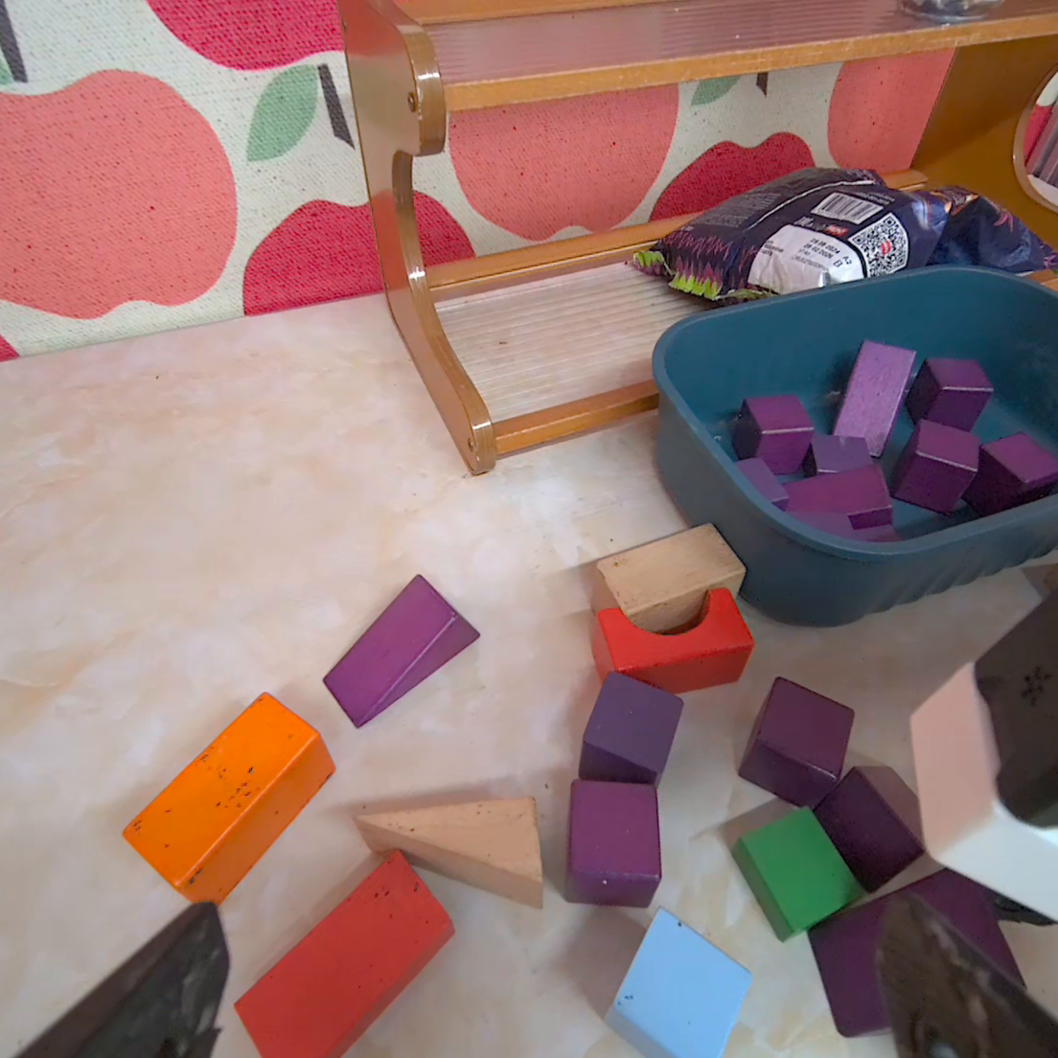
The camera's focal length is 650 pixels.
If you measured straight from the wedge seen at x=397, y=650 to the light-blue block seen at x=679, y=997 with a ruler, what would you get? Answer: 0.153m
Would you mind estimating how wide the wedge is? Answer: 0.031m
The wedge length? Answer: 0.059m
